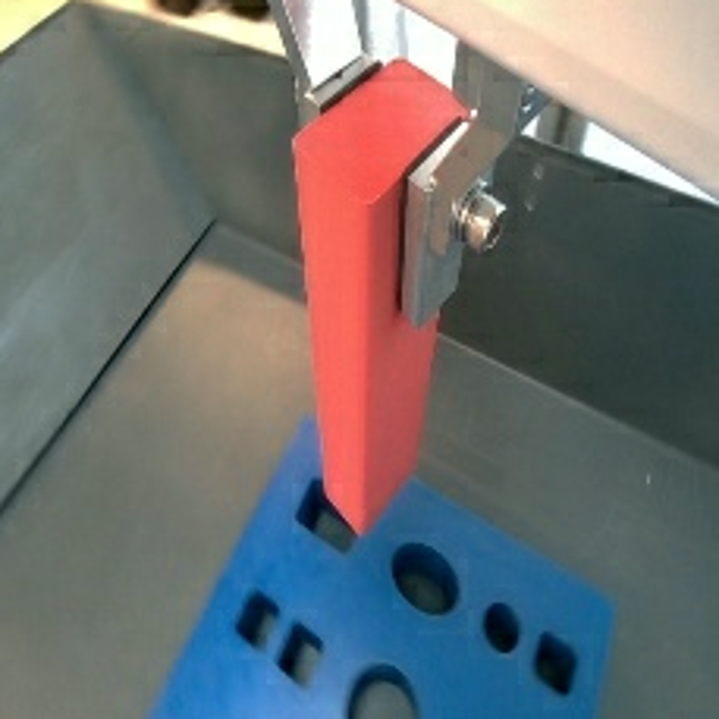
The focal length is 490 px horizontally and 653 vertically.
Quick one: the surface at 711,497 or the surface at 594,645, which is farther out from the camera?
Options: the surface at 711,497 | the surface at 594,645
Answer: the surface at 711,497
Out of the surface at 390,202 and the surface at 513,202, which one is the farther away?
Options: the surface at 513,202 | the surface at 390,202
Answer: the surface at 513,202
Is the surface at 318,80 set back farther from the camera than the surface at 54,61?
Options: No | Yes
Answer: No
How far is the surface at 318,80 located from the surface at 711,497?
Options: 66 inches | 16 inches | 8 inches | 32 inches
Answer: 16 inches
Does the surface at 350,394 sit beyond the 4 inches mark from the camera?
Options: Yes | No
Answer: Yes
Tell me the distance between the surface at 54,61 and the surface at 390,202.
Options: 28 inches | 19 inches
Answer: 19 inches
